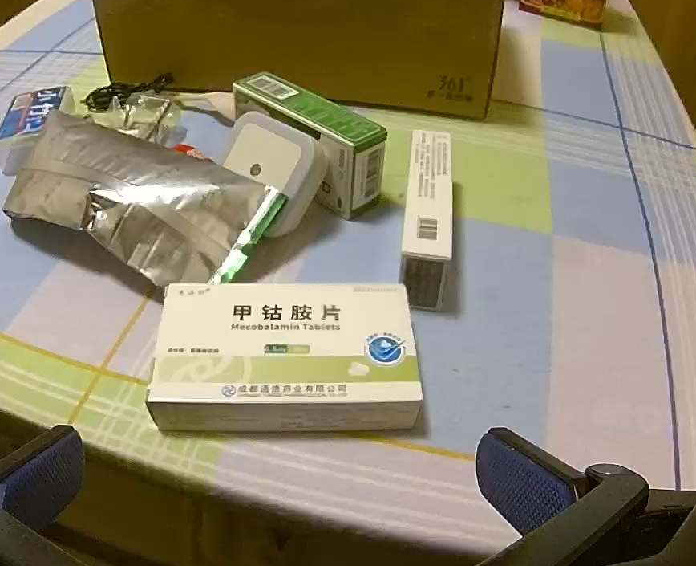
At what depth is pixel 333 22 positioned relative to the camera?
464 millimetres

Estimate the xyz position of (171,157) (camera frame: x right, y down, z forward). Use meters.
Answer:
(-0.108, -0.078, 0.357)

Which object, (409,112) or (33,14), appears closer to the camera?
(409,112)

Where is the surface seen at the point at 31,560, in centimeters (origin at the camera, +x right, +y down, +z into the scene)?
(-3.6, 3.3, 5.8)

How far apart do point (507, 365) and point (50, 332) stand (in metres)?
0.260

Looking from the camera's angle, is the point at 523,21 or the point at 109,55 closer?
the point at 109,55

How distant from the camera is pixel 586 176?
0.463 m

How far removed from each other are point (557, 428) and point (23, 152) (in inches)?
16.84

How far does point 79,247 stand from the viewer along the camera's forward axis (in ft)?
1.202

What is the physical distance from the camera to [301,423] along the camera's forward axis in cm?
27.5

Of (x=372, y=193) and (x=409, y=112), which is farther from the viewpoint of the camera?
(x=409, y=112)

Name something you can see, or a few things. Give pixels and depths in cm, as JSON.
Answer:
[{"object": "cardboard box", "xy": [299, 14], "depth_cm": 46.2}]

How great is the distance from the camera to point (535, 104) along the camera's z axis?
0.538 meters

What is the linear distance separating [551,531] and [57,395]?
0.285m

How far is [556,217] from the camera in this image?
42.3 centimetres

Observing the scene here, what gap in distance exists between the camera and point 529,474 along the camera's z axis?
10.5cm

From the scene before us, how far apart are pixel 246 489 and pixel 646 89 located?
586 mm

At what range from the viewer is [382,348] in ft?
0.936
